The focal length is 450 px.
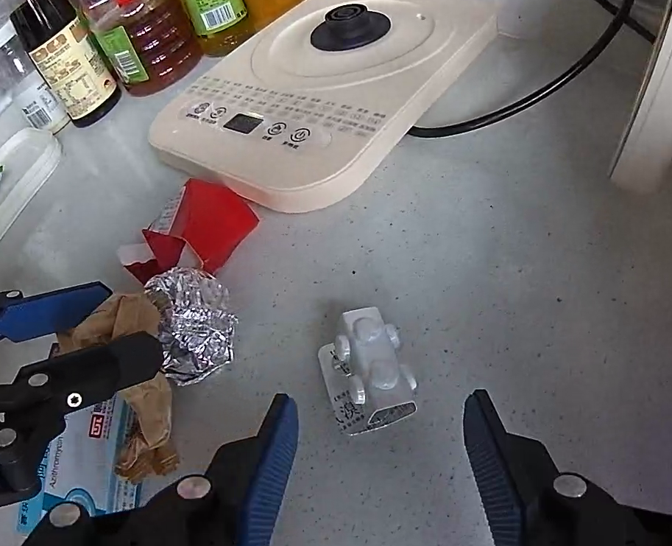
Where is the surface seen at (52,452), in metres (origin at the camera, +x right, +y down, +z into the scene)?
(-0.137, 0.083, 0.172)

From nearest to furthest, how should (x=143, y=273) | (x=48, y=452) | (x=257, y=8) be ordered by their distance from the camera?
(x=48, y=452)
(x=143, y=273)
(x=257, y=8)

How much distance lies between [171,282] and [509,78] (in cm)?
23.9

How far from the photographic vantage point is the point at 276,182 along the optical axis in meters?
0.22

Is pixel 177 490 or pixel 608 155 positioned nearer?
pixel 177 490

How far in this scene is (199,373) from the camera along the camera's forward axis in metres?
0.20

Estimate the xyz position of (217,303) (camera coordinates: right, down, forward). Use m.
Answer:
(-0.051, 0.013, 0.191)

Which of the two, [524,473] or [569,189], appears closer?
[524,473]

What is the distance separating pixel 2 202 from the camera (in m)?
0.32

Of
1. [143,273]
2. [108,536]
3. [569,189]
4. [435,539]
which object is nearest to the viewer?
[108,536]

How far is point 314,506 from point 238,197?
15.8 cm

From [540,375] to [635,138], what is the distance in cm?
10.6

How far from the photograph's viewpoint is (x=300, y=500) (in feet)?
0.53

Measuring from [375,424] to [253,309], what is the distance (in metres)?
0.08

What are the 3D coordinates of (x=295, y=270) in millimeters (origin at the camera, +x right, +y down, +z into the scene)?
(-20, -1, 221)

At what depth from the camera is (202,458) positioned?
0.589 ft

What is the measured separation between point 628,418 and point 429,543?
91mm

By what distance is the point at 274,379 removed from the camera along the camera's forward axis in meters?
0.19

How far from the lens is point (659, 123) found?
0.444 feet

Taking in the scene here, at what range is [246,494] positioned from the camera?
74mm

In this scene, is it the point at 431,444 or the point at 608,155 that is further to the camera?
the point at 608,155

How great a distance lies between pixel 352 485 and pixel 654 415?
12.4 centimetres

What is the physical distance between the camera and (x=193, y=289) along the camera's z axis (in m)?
0.18
